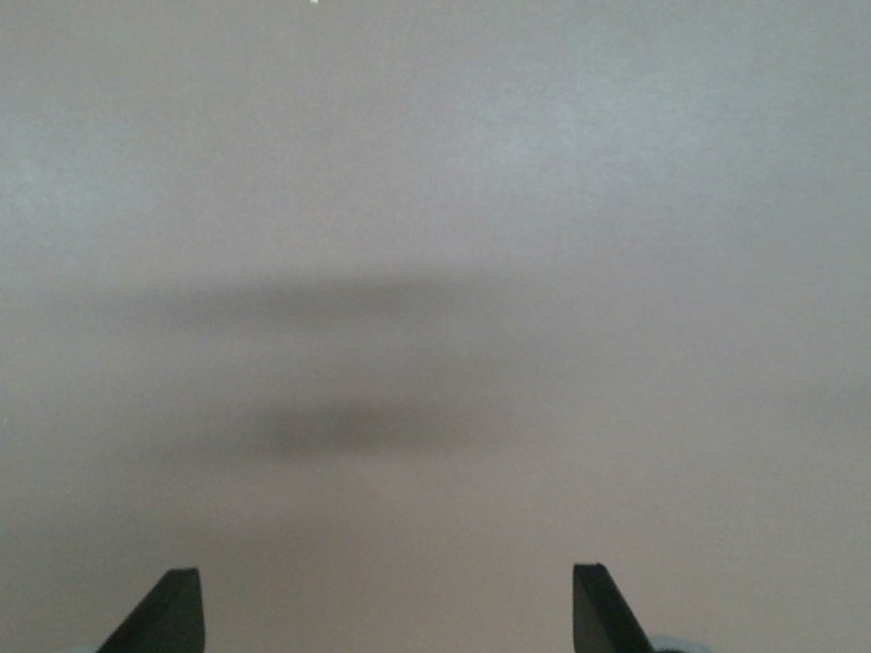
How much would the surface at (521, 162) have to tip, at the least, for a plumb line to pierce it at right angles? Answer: 0°
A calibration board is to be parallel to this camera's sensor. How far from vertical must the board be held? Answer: 80°
